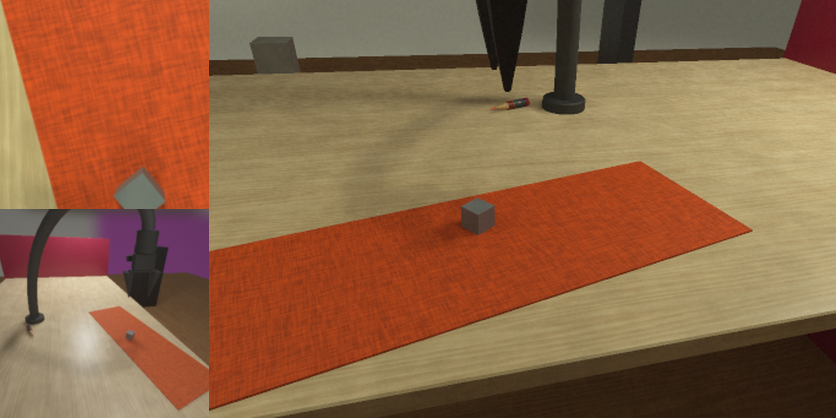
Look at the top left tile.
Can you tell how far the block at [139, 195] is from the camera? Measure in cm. around 28.1 cm
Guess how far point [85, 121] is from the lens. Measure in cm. around 31.4 cm
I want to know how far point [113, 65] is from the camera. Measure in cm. around 31.0 cm
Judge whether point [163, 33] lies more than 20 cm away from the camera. yep
